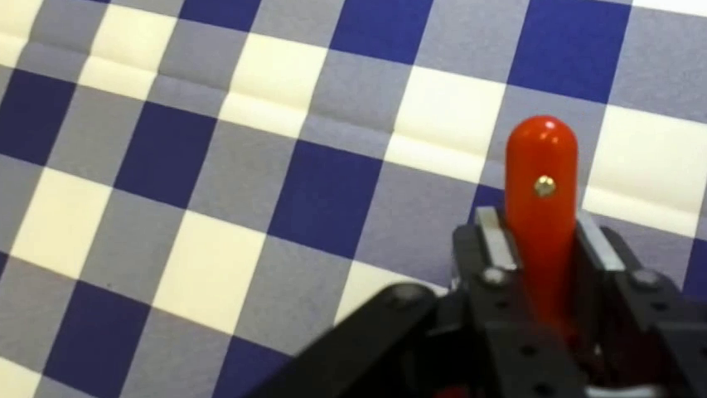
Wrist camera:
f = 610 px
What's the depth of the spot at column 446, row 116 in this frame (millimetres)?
250 millimetres
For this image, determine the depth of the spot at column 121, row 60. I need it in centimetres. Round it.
31 centimetres
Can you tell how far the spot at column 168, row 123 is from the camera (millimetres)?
293 millimetres
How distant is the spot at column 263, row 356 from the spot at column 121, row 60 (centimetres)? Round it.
16 centimetres
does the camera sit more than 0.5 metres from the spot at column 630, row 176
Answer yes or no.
No
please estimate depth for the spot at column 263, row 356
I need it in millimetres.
255 millimetres
